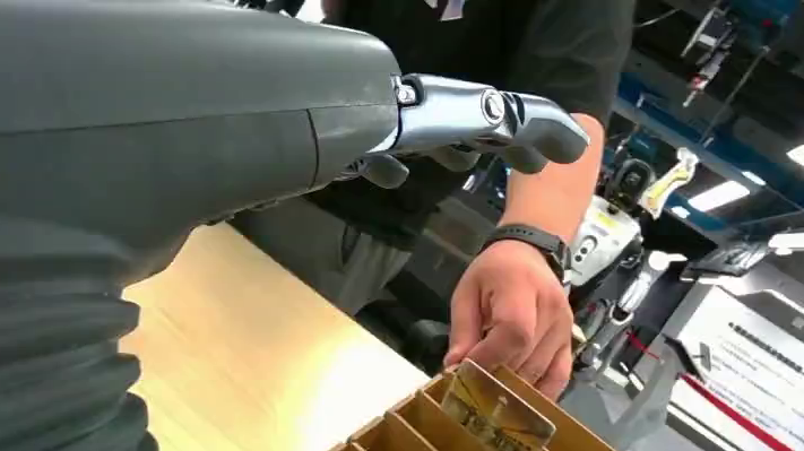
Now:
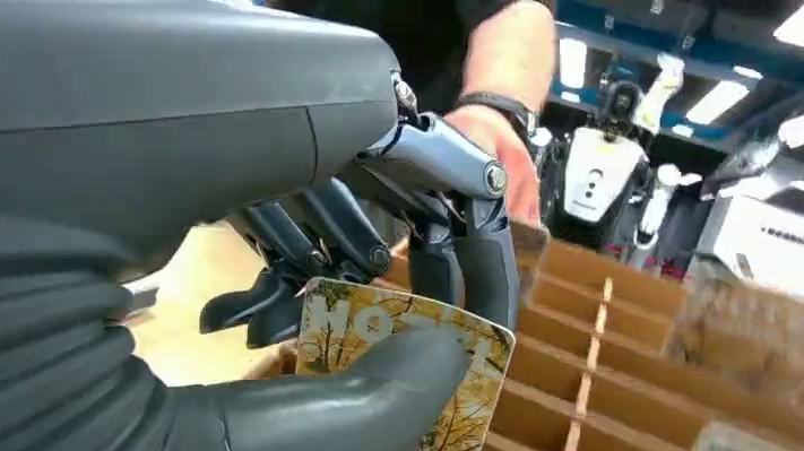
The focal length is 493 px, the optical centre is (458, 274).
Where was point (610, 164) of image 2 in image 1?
[606, 235]
